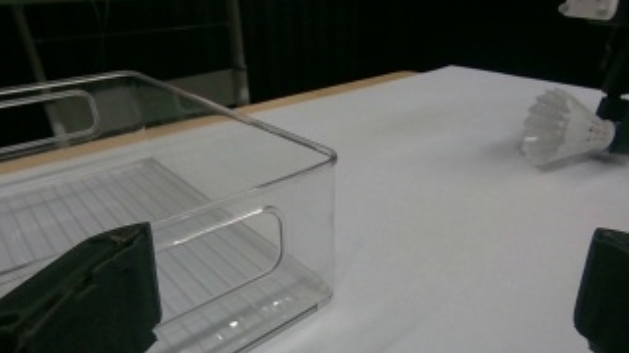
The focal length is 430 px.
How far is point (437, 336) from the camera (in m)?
0.197
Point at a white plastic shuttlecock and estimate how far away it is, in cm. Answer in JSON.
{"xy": [565, 132], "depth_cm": 35.2}
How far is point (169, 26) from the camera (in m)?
1.737
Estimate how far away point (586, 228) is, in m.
0.276
